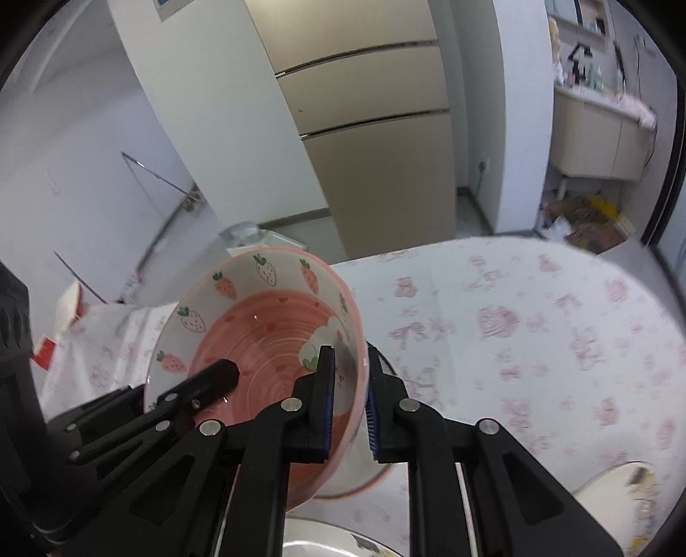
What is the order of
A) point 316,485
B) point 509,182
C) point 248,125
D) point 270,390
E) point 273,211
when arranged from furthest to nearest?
1. point 273,211
2. point 248,125
3. point 509,182
4. point 270,390
5. point 316,485

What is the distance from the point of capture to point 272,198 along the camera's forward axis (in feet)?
5.143

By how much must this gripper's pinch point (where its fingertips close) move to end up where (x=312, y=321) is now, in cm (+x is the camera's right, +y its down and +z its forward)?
(-1.8, -1.7, 1.8)

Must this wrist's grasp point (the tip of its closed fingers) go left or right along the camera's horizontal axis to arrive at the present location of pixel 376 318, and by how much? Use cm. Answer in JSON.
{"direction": "right", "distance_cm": 3.5}

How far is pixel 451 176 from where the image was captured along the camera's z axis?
0.870m

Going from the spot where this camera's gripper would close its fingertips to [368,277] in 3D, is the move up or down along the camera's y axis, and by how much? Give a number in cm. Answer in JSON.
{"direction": "up", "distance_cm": 4.6}

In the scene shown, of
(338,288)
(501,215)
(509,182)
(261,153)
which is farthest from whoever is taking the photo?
(261,153)

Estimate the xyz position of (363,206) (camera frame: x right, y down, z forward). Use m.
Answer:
(0.084, -0.316, 1.011)

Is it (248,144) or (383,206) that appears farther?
(248,144)

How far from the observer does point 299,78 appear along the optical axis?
2.044ft

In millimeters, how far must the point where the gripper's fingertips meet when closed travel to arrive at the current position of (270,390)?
57

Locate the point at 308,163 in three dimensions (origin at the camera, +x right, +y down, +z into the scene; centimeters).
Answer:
(-18.9, -69.3, 137.5)

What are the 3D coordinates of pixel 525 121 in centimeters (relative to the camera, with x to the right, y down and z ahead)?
(70.9, -63.5, 68.3)

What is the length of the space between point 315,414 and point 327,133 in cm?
89.4

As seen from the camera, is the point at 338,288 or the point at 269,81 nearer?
the point at 338,288

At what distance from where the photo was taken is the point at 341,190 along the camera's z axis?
0.958 meters

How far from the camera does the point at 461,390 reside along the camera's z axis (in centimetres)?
20.0

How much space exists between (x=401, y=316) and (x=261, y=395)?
0.539 feet

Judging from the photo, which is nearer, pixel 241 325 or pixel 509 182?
pixel 241 325

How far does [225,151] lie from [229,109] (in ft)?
0.894

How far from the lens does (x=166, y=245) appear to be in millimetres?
2187

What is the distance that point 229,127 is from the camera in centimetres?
117.7

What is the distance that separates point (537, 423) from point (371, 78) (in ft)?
2.906

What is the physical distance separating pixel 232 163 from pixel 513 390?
165.4cm

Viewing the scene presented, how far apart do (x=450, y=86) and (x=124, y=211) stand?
283.5 cm

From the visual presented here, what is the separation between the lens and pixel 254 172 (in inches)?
55.90

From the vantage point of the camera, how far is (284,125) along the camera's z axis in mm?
1188
